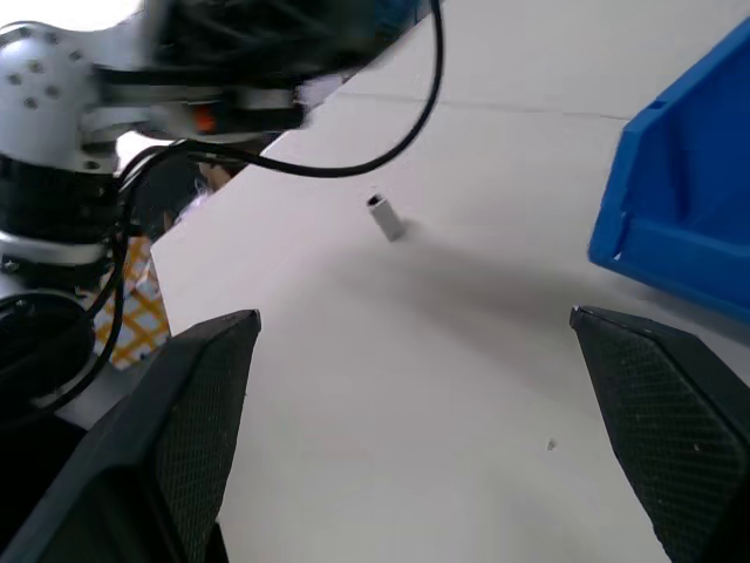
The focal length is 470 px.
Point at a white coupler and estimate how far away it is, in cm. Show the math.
Location: (383, 217)
Edges: (370, 196), (399, 237)
Apparent size = √((399 - 370)² + (237 - 196)²) = 50 px
True size ≈ 4.0 cm
Depth = focal length · true size / apparent size = 470 · 4.0 / 50 = 37.6 cm
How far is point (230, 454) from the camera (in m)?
0.081
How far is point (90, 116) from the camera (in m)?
0.232
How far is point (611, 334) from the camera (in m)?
0.086
